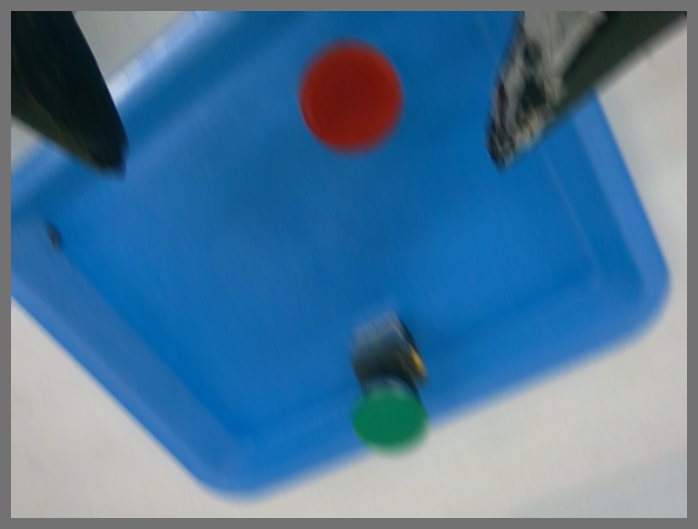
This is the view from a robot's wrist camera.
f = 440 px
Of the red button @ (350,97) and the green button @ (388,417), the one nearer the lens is the red button.
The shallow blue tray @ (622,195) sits 212 millimeters from the camera.
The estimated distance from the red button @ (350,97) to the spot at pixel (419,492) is 314 millimeters.
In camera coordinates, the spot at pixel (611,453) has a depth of 322 millimeters.
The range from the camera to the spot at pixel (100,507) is 392 millimeters.
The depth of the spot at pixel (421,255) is 262 millimeters.
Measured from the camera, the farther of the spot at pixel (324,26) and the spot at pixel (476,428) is the spot at pixel (476,428).
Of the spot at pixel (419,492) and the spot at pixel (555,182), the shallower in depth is the spot at pixel (555,182).
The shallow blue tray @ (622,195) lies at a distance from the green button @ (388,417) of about 156 millimeters.
